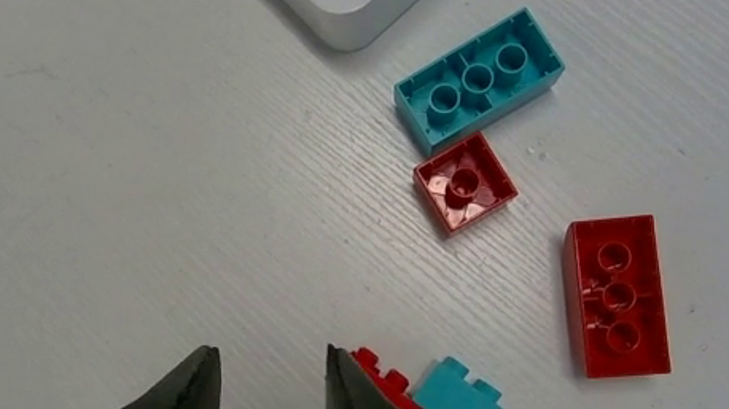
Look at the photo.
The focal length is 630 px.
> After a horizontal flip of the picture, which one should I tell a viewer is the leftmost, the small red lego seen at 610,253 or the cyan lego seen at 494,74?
the small red lego
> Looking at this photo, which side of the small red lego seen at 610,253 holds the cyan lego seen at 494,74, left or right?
left
